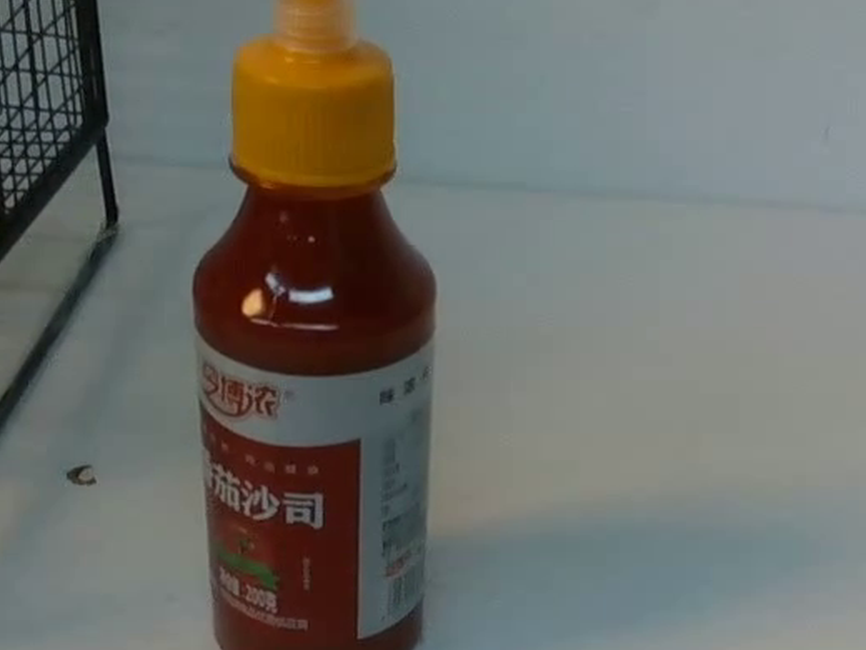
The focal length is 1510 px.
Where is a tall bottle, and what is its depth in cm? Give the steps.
Pixel: (313, 285)
Endpoints: (194, 289), (435, 289)
Apparent size = 435 - 194 = 241 px
Real size ~ 4.9 cm
Distance from the camera = focal length * real size / apparent size = 1510 * 4.9 / 241 = 30.7 cm
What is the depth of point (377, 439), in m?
0.31
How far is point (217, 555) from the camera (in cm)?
34.2
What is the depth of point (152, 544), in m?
0.40
